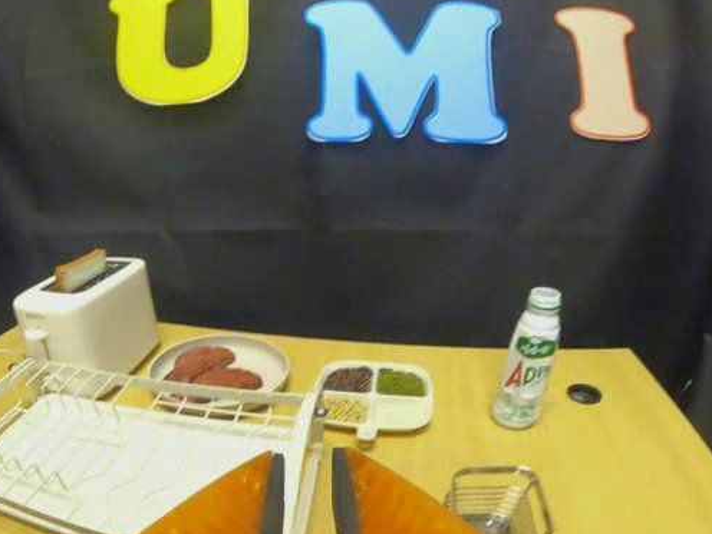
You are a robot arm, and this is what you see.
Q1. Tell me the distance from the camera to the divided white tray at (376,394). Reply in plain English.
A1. The depth of the divided white tray at (376,394) is 611 millimetres.

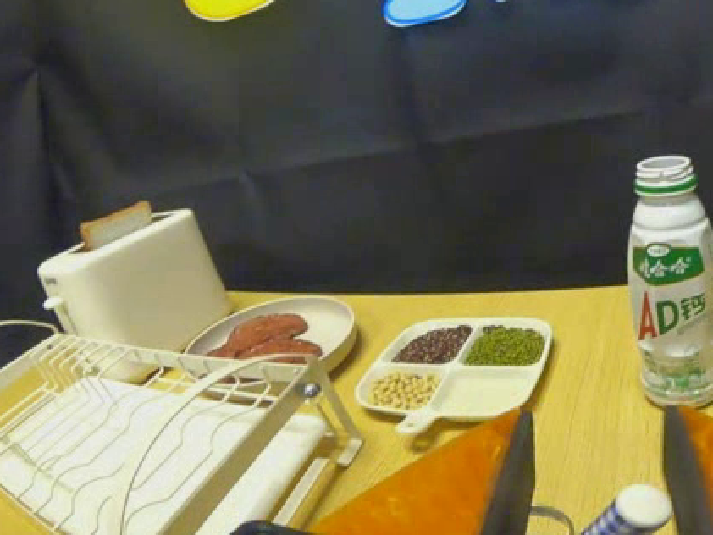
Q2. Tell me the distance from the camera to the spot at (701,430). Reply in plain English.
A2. The depth of the spot at (701,430) is 108 millimetres.

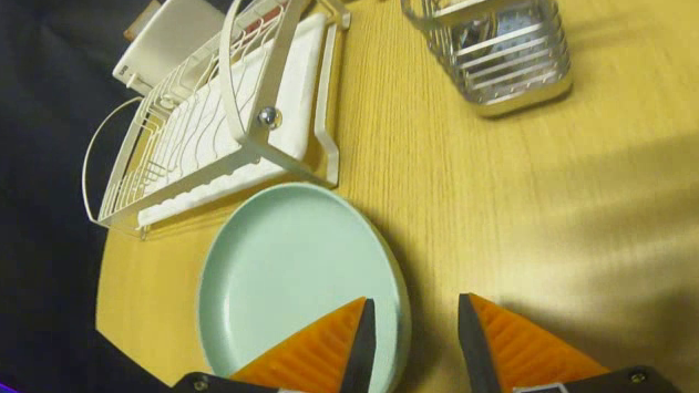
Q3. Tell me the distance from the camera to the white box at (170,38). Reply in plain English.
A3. The depth of the white box at (170,38) is 507 millimetres.

